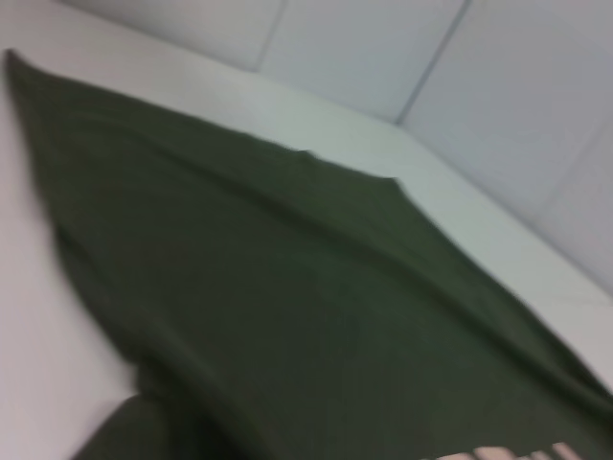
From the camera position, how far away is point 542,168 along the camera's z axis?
1.012 m

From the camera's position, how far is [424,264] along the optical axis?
24.12 inches

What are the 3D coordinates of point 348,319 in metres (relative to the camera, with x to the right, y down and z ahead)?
(0.037, 0.065, 0.441)

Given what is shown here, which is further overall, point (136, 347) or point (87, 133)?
point (87, 133)

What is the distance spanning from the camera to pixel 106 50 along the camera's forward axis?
730 mm

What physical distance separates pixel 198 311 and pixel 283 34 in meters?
0.758

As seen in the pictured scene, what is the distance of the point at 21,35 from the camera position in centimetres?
63.1

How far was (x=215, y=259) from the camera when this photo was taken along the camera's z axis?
0.425 m

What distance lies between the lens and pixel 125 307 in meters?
0.329

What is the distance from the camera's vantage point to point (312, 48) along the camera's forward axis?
1054 mm

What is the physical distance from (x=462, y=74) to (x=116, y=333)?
3.351 feet

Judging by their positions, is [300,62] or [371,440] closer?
[371,440]

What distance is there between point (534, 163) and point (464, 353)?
644 mm

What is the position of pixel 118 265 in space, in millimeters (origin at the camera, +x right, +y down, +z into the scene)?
(-112, 20, 362)

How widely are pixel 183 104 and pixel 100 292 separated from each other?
1.346 feet

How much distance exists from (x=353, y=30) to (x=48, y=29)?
56.3cm

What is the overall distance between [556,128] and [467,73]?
228mm

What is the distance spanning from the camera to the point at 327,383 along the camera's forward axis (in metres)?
0.362

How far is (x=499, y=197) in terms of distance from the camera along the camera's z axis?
1067 mm

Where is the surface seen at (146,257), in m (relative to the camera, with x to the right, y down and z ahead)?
(-0.101, 0.016, 0.385)

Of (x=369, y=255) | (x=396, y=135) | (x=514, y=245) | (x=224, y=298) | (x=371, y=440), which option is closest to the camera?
(x=371, y=440)

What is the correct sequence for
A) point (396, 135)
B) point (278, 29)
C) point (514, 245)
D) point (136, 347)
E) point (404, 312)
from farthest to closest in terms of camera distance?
point (396, 135), point (278, 29), point (514, 245), point (404, 312), point (136, 347)

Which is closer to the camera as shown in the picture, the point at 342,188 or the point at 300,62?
the point at 342,188
